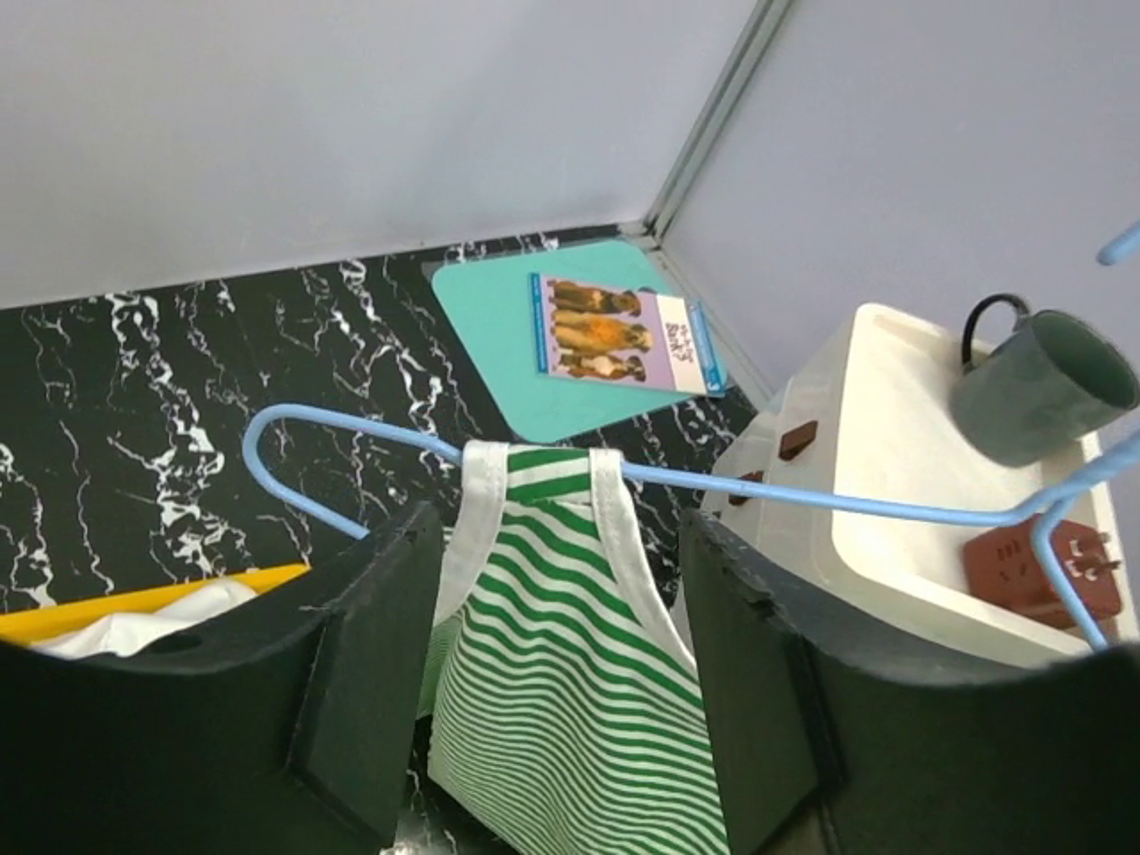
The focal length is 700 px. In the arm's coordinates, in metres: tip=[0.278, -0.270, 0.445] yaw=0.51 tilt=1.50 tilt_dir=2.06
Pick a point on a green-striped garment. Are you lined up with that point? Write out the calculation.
Green-striped garment: pixel (563, 693)
Where the gripper would land if lowered vertically: (369, 808)
Error right in the image ≈ 0.042 m
Error up in the image ≈ 0.003 m
Image right, in the arm's axes = (cos(yaw), sin(yaw)) = (cos(0.51), sin(0.51)) = (0.873, 0.488)
Image up, in the arm's axes = (-sin(yaw), cos(yaw)) = (-0.488, 0.873)
Move = error right × image right + error up × image up = 0.042 × (0.873, 0.488) + 0.003 × (-0.488, 0.873) = (0.035, 0.023) m
New position = tip + move = (0.278, -0.270) + (0.035, 0.023) = (0.313, -0.247) m
Length of the move = √(0.035² + 0.023²) = 0.042 m
Lined up (within 0.02 m)? 0.042 ≥ 0.02, so no
